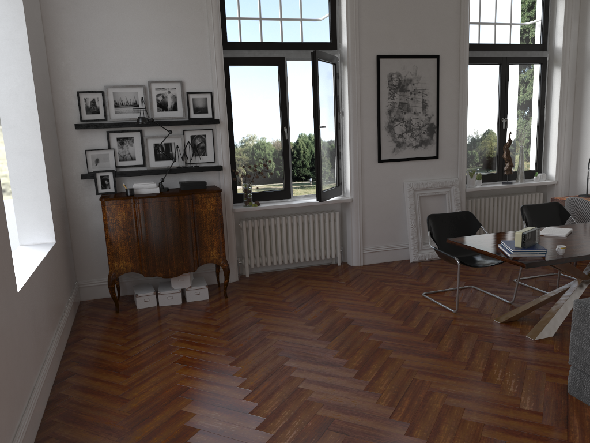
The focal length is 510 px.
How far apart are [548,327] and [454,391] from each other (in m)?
1.37

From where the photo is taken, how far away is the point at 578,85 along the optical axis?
7.26 metres

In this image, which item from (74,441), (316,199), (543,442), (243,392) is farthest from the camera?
(316,199)

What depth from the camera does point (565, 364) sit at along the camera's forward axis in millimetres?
3780

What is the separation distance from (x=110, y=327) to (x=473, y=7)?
20.1 ft

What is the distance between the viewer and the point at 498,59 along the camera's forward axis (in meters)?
7.16

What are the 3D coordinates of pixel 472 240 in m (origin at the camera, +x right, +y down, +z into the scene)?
(1.58, 0.07, 4.55)

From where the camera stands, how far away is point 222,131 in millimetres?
5916

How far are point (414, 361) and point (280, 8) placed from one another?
14.6 feet

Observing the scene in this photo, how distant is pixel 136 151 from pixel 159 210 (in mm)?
903

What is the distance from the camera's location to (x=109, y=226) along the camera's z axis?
514 centimetres

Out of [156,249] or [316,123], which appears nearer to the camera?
[156,249]

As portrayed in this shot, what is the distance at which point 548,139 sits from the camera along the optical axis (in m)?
7.57

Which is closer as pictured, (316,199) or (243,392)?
(243,392)

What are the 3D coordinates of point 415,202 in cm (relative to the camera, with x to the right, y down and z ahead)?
(161, -41, 679)

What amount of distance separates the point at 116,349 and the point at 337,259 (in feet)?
11.3

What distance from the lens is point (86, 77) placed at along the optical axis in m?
5.42

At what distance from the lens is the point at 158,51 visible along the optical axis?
5591 mm

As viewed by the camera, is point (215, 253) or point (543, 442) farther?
point (215, 253)

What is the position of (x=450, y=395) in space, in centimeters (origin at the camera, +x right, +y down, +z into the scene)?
(104, 109, 342)

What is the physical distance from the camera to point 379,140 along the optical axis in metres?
6.52

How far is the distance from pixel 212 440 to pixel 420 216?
470cm

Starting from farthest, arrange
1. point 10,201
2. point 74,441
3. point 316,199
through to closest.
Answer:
point 10,201
point 316,199
point 74,441
